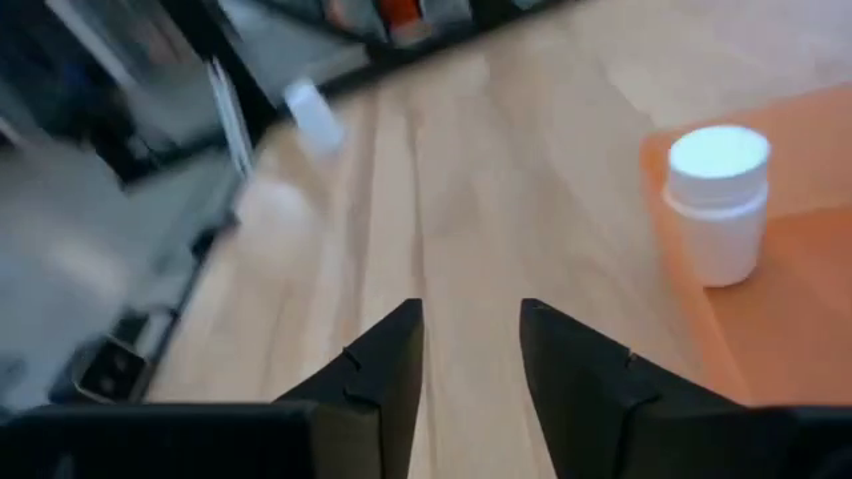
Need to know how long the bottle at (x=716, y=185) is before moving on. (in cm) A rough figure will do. close to 8 cm
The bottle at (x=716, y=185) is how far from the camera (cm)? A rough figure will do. The camera is 17 cm from the bottle at (x=716, y=185).
